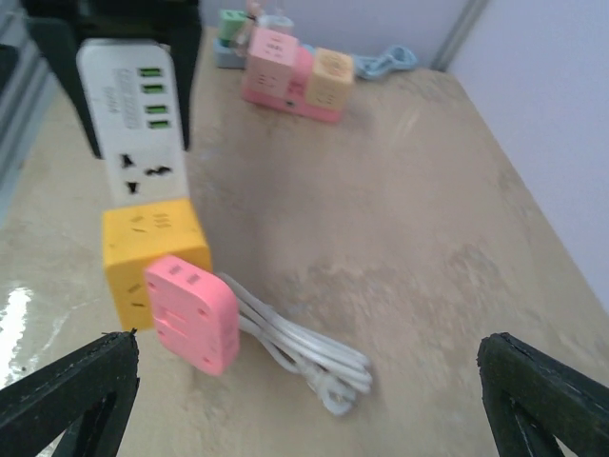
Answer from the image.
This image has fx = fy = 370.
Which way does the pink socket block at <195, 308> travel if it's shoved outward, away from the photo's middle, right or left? left
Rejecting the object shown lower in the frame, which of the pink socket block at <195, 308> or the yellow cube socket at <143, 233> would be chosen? the yellow cube socket
